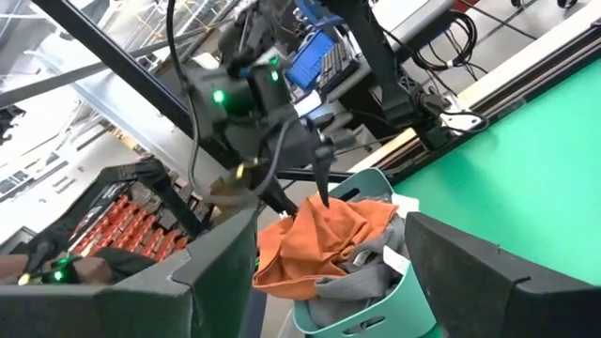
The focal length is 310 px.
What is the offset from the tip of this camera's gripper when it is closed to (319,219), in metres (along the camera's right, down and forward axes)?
(0.013, 0.054, 0.351)

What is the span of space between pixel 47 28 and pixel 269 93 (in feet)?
13.898

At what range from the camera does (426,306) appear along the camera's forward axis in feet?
1.225

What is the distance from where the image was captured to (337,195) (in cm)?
60.6

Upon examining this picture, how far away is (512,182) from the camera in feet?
1.574

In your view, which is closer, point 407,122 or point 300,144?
point 300,144

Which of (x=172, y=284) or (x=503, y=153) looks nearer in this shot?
(x=172, y=284)

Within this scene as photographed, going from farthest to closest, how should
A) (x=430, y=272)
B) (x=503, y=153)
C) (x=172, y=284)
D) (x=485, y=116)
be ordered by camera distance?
(x=485, y=116), (x=503, y=153), (x=430, y=272), (x=172, y=284)

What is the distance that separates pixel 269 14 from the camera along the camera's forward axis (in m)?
0.380

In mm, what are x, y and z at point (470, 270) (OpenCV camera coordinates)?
(40, 24, 72)

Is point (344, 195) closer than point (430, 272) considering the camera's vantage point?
No

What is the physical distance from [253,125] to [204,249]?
0.327 m

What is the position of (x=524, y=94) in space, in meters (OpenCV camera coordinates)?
(0.433, -0.151, 0.595)

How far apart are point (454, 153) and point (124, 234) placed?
3.325 meters

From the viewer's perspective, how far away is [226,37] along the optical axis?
39.0 cm

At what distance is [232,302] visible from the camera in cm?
8.0

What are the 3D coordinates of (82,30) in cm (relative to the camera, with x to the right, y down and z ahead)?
(-36.1, -22.9, 49.2)

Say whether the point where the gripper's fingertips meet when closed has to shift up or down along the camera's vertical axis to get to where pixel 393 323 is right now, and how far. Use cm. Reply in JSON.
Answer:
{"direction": "down", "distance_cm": 16.4}

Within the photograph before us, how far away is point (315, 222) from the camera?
45.8 cm

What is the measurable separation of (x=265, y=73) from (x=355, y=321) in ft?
1.024

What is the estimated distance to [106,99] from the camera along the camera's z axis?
351.9cm

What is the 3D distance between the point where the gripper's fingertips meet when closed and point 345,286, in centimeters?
31.1

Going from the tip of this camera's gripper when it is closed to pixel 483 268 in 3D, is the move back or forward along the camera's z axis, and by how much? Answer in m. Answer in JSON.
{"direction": "back", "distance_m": 0.041}

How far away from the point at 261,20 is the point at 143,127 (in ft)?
12.523

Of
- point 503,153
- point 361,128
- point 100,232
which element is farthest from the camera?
point 100,232

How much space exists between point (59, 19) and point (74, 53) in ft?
12.394

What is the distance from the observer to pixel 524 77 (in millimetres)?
628
